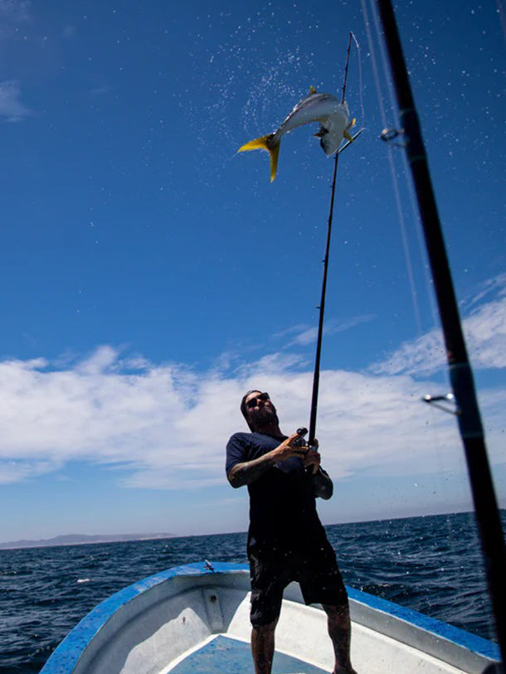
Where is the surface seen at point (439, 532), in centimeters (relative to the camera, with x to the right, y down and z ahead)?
(1169, 1229, 3014)

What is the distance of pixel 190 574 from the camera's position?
5.15 m

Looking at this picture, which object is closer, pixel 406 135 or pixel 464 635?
pixel 406 135

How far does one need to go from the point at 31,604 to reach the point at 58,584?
5.02m

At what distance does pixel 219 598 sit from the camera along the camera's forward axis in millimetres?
5051

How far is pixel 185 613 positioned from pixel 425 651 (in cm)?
239

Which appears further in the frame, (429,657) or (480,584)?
(480,584)

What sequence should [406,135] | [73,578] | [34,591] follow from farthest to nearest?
1. [73,578]
2. [34,591]
3. [406,135]

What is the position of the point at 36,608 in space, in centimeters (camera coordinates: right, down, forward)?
(-481, 606, 1070)

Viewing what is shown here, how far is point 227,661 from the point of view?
4004 mm

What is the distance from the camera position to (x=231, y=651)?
4250 millimetres

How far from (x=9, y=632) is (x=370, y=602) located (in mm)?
7300

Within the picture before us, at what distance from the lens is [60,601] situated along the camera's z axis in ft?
37.6

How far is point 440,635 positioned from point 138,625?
103 inches

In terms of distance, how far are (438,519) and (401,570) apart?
7695 cm

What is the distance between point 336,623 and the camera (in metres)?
2.94

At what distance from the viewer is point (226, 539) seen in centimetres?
6450

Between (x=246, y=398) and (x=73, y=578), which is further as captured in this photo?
(x=73, y=578)

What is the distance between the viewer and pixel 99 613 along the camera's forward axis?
4.09 m

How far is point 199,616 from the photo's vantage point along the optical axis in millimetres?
4852

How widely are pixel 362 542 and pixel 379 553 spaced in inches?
360

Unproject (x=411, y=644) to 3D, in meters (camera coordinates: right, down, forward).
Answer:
(1.18, 2.29, 3.57)

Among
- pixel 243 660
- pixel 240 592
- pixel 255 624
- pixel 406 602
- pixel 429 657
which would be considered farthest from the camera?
pixel 406 602
